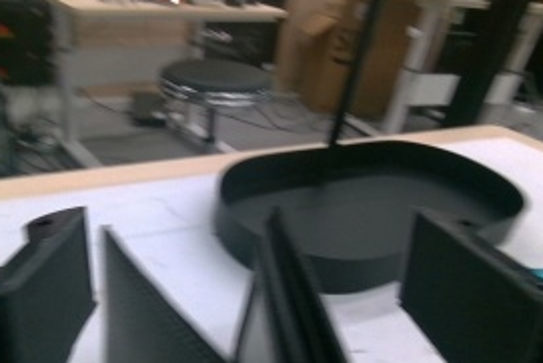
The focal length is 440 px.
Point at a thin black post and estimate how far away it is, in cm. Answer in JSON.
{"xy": [507, 9], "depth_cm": 119.3}
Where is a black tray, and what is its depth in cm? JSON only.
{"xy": [347, 191], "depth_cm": 41.8}
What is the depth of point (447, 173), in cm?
45.4
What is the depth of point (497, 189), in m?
0.41
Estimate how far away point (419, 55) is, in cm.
214.7
